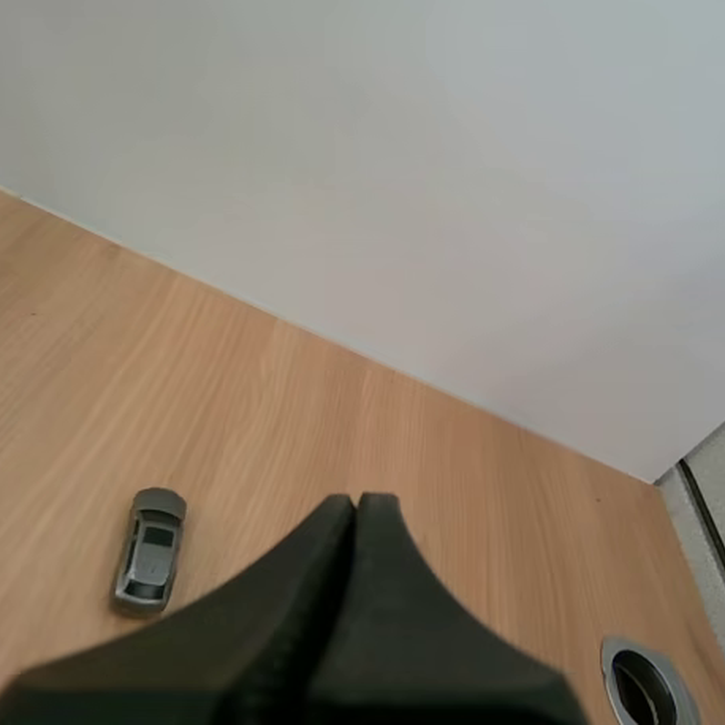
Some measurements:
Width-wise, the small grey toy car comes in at 2.5cm.
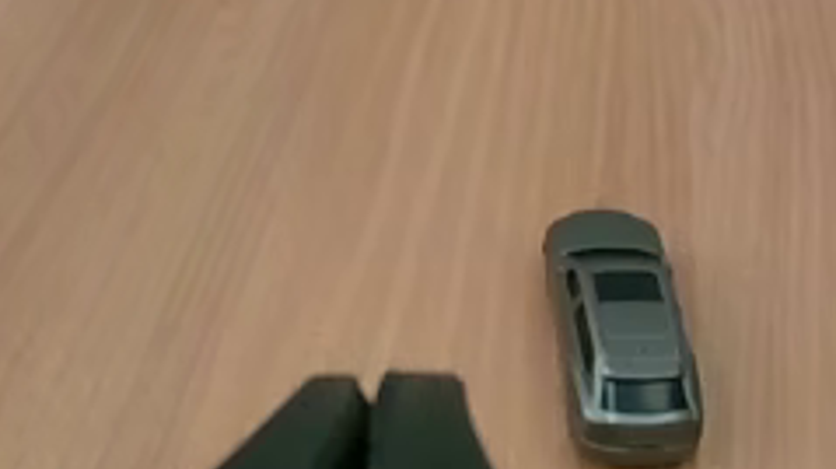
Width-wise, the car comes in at 2.5cm.
